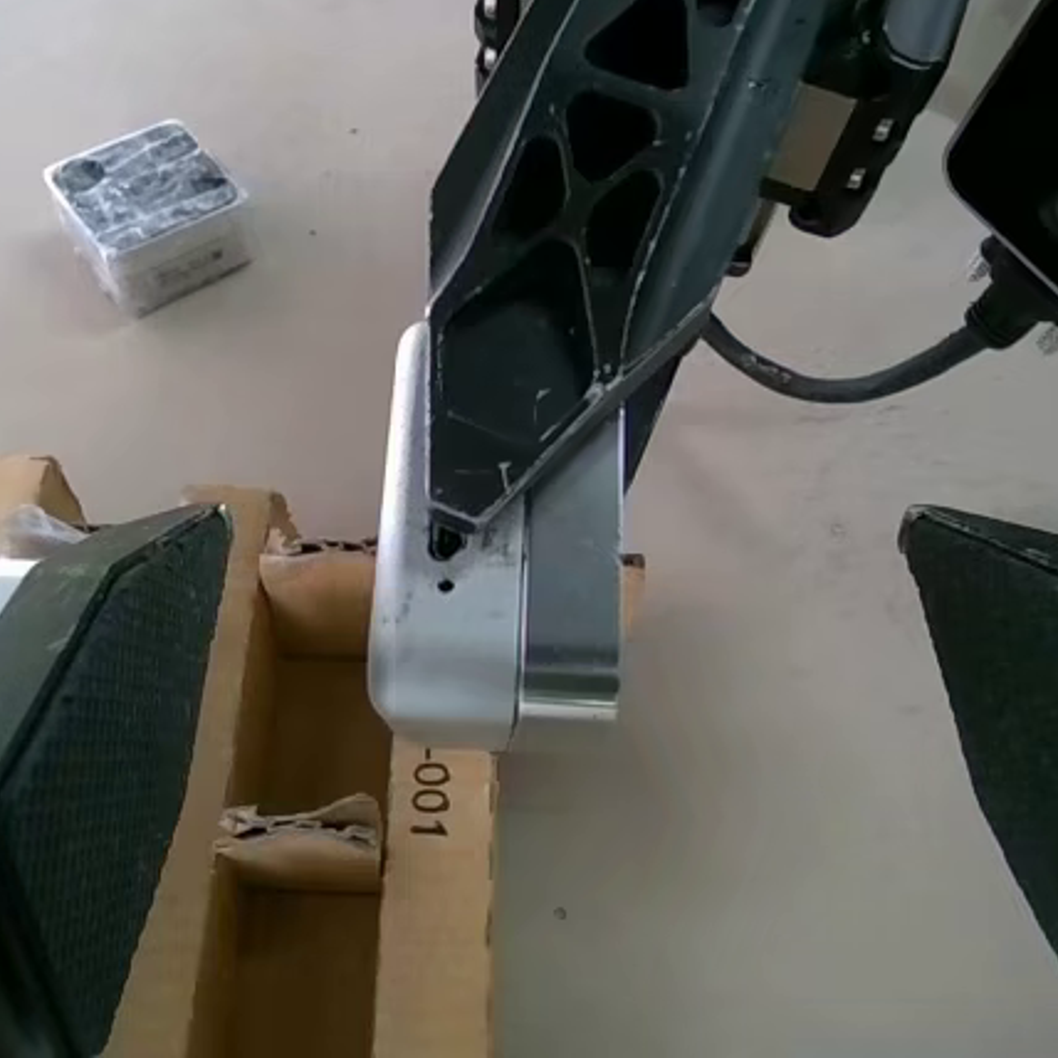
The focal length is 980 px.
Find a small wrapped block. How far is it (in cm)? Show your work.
Pixel: (147, 211)
Edge pixels: (119, 137), (193, 291)
Size in pixels = sqrt((193 - 119)**2 + (291 - 137)**2) = 171 px
Real size ~ 4.6 cm
Depth = focal length * real size / size in pixels = 980 * 4.6 / 171 = 26.4 cm
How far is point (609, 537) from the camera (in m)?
0.095
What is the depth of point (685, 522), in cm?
22.9
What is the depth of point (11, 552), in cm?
16.6
